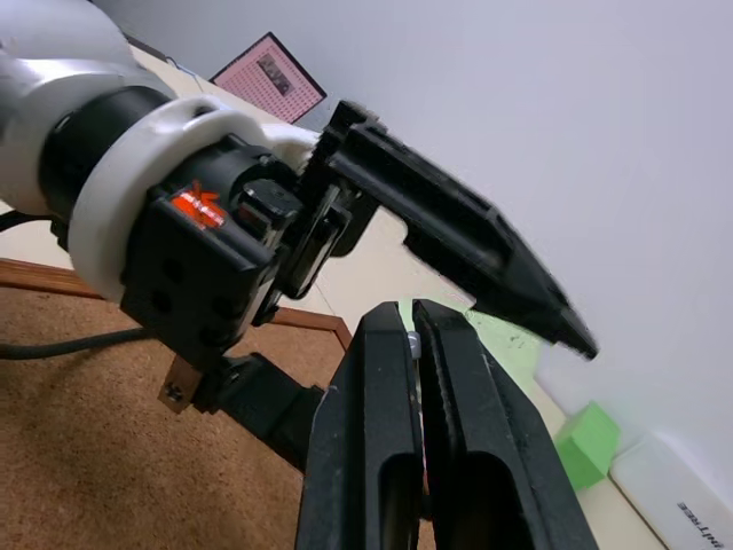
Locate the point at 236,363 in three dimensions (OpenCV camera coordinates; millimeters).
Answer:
(-44, 31, 161)

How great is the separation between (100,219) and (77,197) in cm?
2.0

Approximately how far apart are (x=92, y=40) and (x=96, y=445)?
0.154m

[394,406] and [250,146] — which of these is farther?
[250,146]

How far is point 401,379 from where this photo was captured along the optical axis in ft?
0.223

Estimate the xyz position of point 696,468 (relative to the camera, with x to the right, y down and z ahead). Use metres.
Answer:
(0.426, 0.241, 0.565)

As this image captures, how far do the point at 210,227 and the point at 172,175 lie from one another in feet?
0.064

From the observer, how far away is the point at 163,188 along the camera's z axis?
4.20 inches

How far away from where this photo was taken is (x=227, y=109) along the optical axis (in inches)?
4.73

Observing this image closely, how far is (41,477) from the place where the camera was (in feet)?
0.550

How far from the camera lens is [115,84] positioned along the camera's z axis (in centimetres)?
12.4

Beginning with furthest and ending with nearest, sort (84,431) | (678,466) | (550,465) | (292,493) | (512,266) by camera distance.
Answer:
(678,466), (292,493), (84,431), (512,266), (550,465)

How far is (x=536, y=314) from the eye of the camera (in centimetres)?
10.9

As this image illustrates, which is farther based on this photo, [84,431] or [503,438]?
[84,431]

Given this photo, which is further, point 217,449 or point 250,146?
point 217,449

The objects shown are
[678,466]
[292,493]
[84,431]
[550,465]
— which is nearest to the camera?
[550,465]

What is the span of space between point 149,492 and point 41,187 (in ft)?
0.432

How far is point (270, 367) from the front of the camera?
0.553ft

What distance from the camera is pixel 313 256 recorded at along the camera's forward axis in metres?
0.147

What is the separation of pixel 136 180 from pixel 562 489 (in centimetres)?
10.1

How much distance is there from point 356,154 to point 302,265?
4.8 centimetres

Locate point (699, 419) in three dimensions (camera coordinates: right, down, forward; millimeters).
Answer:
(464, 195, 610)

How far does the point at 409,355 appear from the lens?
0.240ft
